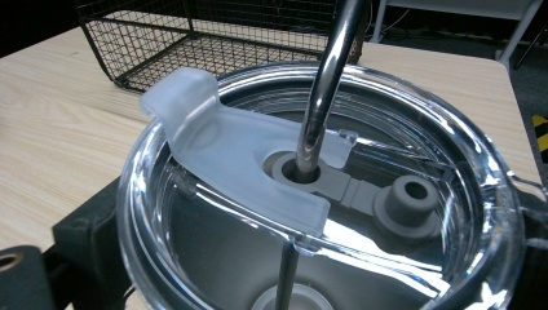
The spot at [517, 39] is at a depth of 1.454 m.
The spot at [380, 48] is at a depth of 0.469 m.
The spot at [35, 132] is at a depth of 0.343 m.
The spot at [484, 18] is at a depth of 1.760 m.
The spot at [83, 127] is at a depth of 0.347 m.
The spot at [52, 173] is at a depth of 0.292 m.
